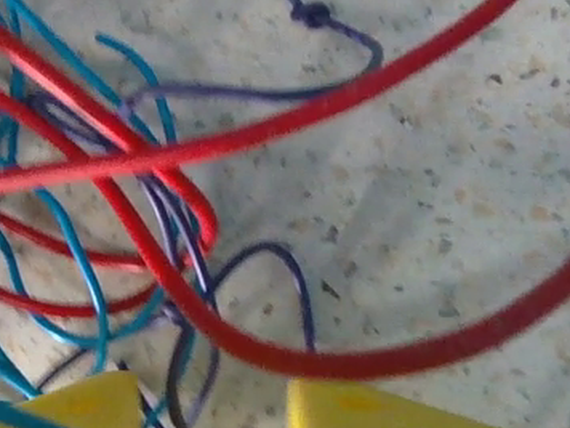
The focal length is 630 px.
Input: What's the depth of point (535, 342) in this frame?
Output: 4.5 inches
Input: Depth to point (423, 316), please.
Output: 4.6 inches
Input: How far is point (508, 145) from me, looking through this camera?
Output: 4.6 inches
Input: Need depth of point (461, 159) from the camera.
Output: 4.6 inches
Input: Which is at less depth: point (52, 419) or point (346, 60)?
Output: Point (52, 419)
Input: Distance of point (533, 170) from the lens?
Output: 4.6 inches
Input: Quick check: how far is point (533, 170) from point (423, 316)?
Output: 1.3 inches
